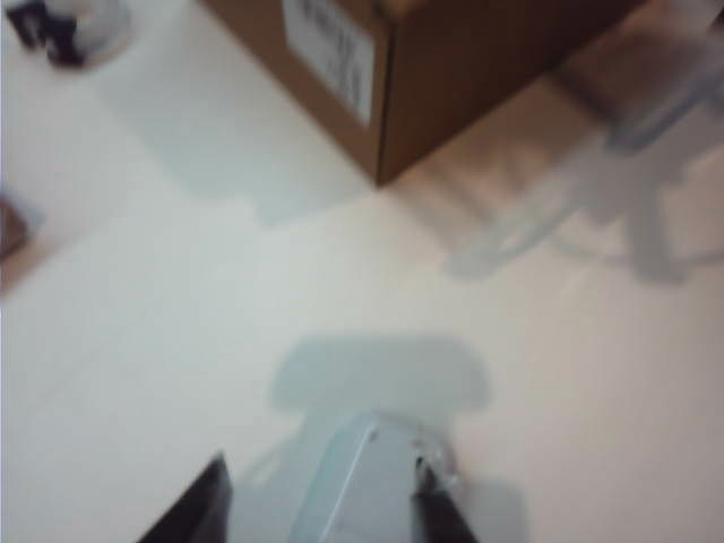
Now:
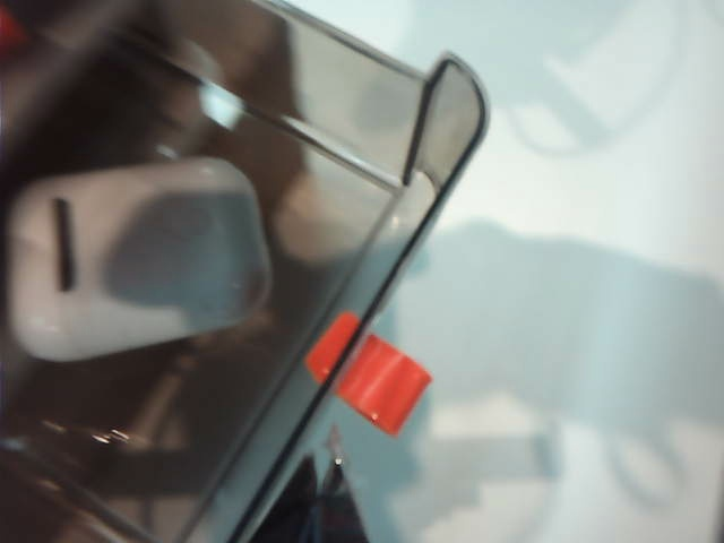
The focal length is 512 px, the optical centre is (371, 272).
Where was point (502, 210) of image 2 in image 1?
out of view
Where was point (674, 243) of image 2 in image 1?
out of view
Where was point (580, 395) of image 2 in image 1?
out of view
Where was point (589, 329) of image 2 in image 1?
out of view
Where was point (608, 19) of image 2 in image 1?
out of view
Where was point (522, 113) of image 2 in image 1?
out of view
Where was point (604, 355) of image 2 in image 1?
out of view
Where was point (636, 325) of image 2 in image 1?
out of view
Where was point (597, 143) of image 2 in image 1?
out of view
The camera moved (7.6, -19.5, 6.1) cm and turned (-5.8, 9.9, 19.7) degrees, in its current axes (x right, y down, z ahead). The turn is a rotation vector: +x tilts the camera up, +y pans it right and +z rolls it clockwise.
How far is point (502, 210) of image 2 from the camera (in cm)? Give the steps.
Match in image 1: out of view, so can't triangulate
Depth ≈ 26.2 cm
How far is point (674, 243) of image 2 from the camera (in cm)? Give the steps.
Match in image 1: out of view, so can't triangulate
Depth ≈ 26.2 cm
